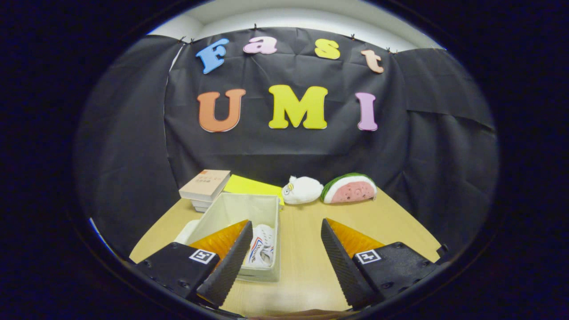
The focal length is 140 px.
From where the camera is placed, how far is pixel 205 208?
19.38 inches

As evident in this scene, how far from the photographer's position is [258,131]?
2.615ft

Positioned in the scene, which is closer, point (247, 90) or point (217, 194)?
point (217, 194)

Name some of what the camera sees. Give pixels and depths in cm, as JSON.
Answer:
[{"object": "table", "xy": [306, 267], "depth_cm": 28.6}]

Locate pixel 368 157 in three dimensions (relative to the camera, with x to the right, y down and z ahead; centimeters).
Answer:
(56.2, -5.5, 90.2)

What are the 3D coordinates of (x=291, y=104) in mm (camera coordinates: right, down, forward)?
(15, -390, 759)

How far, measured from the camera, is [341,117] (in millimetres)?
805

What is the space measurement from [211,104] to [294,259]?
3.103ft

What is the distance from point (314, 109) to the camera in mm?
779

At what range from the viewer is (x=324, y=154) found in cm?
87.9

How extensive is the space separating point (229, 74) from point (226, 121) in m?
0.351

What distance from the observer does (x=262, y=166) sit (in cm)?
86.2

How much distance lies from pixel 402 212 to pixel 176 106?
145.6 cm

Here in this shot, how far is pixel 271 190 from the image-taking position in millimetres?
646

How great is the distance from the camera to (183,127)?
70.2 cm

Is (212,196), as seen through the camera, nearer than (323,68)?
Yes

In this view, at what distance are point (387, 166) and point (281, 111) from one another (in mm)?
906

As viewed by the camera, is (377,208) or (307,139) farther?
(307,139)
